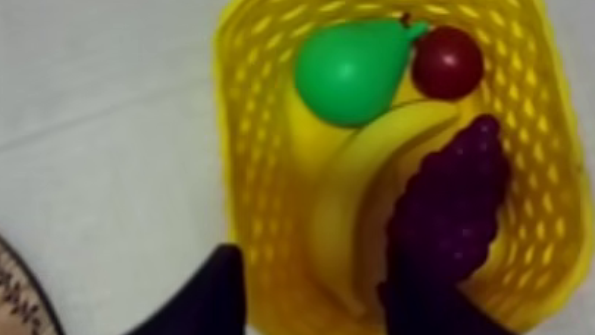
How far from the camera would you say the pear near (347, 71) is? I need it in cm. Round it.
33 cm or so.
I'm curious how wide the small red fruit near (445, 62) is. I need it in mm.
I'd put it at 46 mm.
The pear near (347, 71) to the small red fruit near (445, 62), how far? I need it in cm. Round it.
6 cm or so.
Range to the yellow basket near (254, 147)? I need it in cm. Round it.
Close to 31 cm.
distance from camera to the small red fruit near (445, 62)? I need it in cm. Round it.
The depth is 35 cm.
